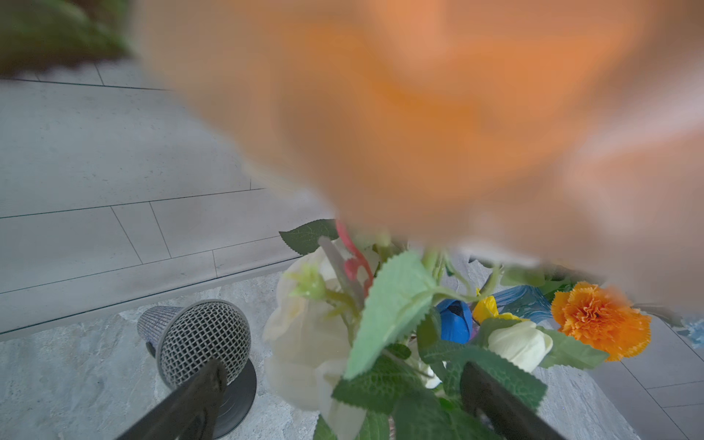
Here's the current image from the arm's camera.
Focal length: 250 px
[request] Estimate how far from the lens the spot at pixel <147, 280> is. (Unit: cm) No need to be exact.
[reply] 40 cm
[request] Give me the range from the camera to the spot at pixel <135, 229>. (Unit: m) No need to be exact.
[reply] 0.32 m
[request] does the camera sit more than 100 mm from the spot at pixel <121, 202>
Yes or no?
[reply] yes
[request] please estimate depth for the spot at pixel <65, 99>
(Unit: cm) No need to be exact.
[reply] 20 cm
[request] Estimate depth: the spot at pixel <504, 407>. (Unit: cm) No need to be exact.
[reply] 7 cm
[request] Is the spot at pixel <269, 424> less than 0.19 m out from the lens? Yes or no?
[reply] no
